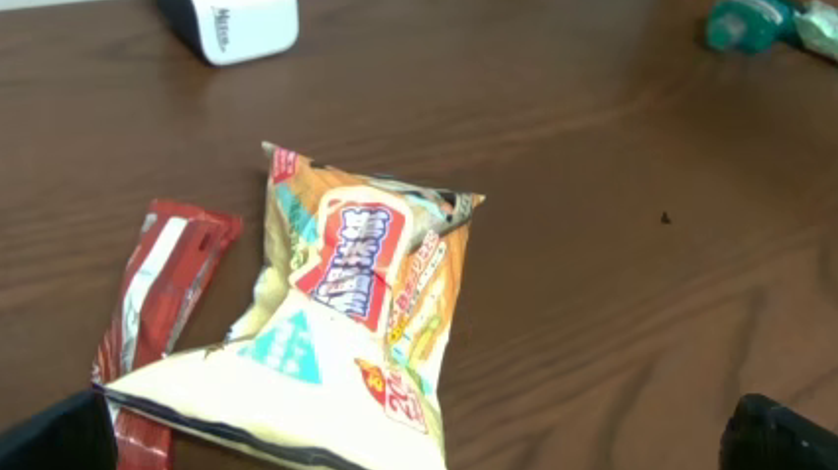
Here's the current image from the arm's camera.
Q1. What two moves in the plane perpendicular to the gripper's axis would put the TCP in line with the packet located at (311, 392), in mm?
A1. 36mm to the left / 91mm down

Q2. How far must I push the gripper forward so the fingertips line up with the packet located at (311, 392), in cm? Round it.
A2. around 11cm

